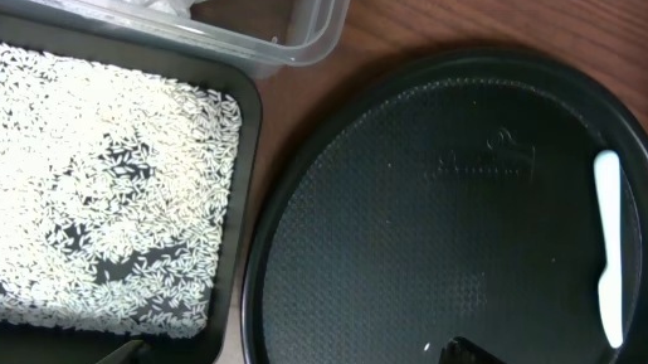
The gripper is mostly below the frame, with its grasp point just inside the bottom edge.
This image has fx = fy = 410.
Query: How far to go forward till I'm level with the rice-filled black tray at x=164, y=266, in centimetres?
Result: Approx. 15.5 cm.
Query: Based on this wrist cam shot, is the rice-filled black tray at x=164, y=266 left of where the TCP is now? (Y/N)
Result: Y
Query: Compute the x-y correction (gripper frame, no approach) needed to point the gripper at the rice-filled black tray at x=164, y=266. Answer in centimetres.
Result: 8.9 cm left, then 7.6 cm down.
